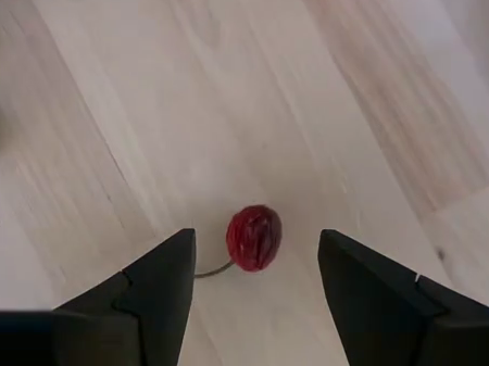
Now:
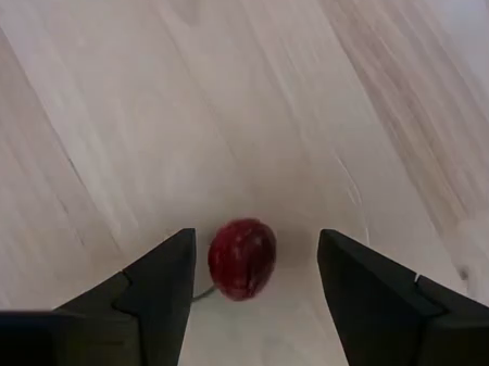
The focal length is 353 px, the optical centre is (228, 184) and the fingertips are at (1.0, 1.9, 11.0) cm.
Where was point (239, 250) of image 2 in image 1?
[251, 229]
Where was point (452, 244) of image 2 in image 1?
[430, 229]
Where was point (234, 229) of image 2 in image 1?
[246, 213]
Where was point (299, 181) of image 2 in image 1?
[300, 175]
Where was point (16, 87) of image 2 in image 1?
[70, 97]
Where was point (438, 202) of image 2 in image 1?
[418, 193]
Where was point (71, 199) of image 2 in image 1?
[113, 189]
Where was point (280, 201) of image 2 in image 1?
[285, 191]
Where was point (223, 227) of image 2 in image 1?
[238, 212]
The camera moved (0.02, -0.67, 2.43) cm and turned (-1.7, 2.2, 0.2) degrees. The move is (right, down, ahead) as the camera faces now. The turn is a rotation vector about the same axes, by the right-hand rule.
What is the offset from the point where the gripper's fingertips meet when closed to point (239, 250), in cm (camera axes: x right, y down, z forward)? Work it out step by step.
In image 1: (251, 229)
Lens distortion: small
Without the rotation = (251, 229) rotated by (1.7, -2.2, -0.2) degrees = (237, 218)
Disparity in y = 218 - 250 = -32 px
Pixels from centre = 218 - 184 = 34 px
Depth = (focal length * move down - pixels from centre * move ahead) / disparity = (353 * (-0.67) - 34 * 2.43) / (-32) = (-236.51 - 82.62) / (-32) = -319.13 / (-32) = 10.0 cm
Right of the camera = (x - centre x) * depth / focal length = (239 - 228) * 10.0 / 353 = 0.3 cm
Down from the camera = (y - centre y) * depth / focal length = (250 - 184) * 10.0 / 353 = 1.9 cm
Offset = (right, down, depth) - fingertips = (0.3, 1.9, 10.0) - (1.0, 1.9, 11.0) = (-0.7, 0.0, -1.0) cm
If I closed now, would that point be between the fingertips? yes
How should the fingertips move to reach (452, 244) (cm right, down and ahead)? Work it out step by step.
In image 1: (430, 229)
Lens distortion: small
Without the rotation = (430, 229) rotated by (1.7, -2.2, -0.2) degrees = (412, 217)
Disparity in x = 412 - 452 = -40 px
Pixels from centre = 412 - 228 = 184 px
Depth = (focal length * move right - pixels from centre * move ahead) / disparity = (353 * 0.02 - 184 * 2.43) / (-40) = (7.06 - 447.12) / (-40) = -440.06 / (-40) = 11.0 cm
Right of the camera = (x - centre x) * depth / focal length = (452 - 228) * 11.0 / 353 = 7.0 cm
Down from the camera = (y - centre y) * depth / focal length = (244 - 184) * 11.0 / 353 = 1.9 cm
Offset = (right, down, depth) - fingertips = (7.0, 1.9, 11.0) - (1.0, 1.9, 11.0) = (6.0, 0.0, 0.0) cm
If I closed now, would that point be between the fingertips? no
